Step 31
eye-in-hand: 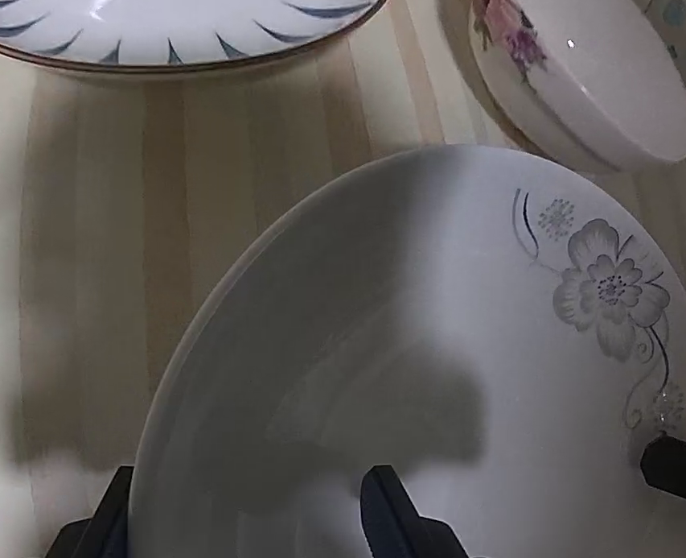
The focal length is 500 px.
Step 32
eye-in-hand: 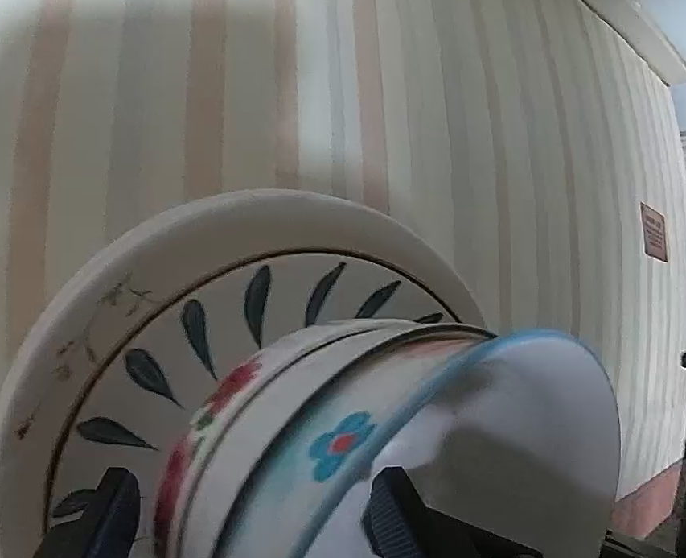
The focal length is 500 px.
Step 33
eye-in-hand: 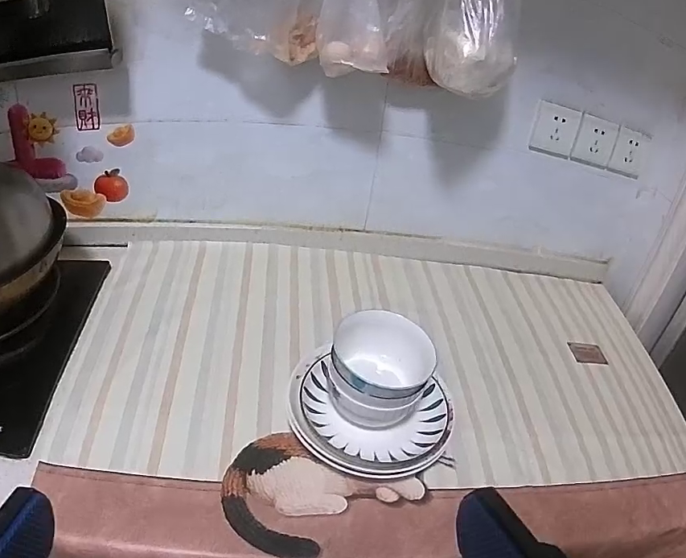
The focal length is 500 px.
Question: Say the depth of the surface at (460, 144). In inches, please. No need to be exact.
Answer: 31 inches

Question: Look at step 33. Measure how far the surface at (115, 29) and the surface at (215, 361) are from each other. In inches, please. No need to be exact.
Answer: 21 inches

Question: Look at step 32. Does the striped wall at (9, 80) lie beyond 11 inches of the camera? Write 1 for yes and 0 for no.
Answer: 0

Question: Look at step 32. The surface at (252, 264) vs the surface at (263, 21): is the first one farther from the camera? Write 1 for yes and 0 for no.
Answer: 0

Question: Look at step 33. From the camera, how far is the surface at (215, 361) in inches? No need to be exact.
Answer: 25 inches

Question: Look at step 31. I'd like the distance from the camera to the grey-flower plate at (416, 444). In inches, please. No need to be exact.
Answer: 5 inches

